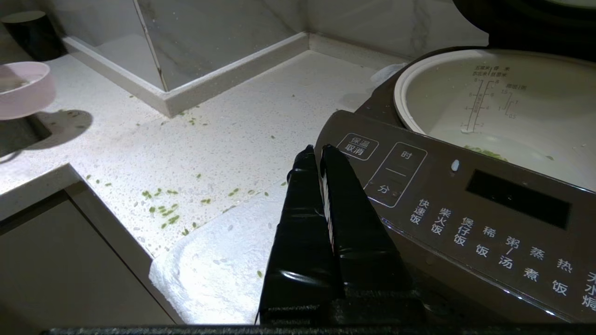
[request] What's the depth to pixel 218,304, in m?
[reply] 0.311 metres
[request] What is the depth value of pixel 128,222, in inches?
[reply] 15.5 inches
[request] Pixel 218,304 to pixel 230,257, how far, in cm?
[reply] 5.2 centimetres
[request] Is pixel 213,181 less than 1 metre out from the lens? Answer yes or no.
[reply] Yes
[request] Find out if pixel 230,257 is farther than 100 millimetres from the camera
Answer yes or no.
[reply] Yes
